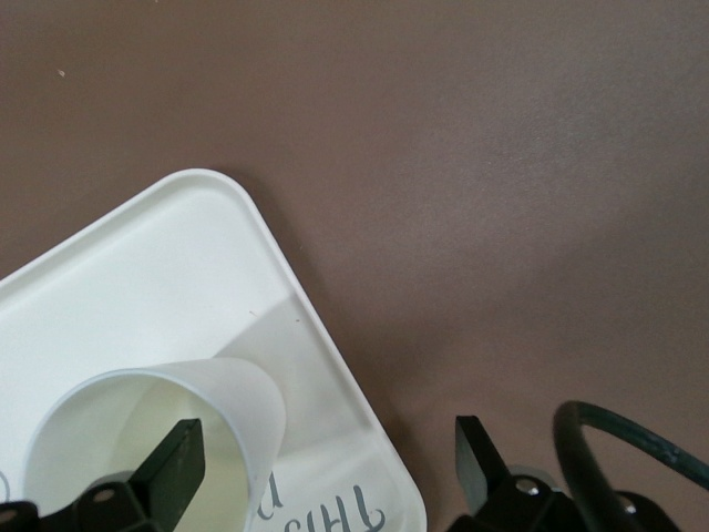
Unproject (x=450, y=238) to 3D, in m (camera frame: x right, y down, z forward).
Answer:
(0.046, -0.014, 0.212)

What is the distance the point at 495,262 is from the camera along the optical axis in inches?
8.26

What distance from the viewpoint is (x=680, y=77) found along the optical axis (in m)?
0.206

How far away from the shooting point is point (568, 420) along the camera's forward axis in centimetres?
15.6

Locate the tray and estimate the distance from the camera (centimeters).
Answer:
(144, 278), 22.2 centimeters

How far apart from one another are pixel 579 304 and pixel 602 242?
32 millimetres

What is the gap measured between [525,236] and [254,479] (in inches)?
6.29

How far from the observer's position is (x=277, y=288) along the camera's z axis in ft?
0.708

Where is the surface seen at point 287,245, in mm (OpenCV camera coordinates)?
(-35, -11, 219)

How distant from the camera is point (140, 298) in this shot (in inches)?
8.74

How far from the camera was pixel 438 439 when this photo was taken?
209 millimetres

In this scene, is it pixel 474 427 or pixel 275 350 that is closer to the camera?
pixel 474 427

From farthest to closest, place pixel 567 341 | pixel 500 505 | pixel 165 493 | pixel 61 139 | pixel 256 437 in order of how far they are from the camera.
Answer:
pixel 61 139
pixel 567 341
pixel 256 437
pixel 165 493
pixel 500 505

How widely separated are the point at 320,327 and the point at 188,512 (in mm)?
95

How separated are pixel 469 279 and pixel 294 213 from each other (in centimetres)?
9.4

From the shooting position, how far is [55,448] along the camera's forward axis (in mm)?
144

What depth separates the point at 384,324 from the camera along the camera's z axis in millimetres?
213

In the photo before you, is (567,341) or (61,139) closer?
(567,341)
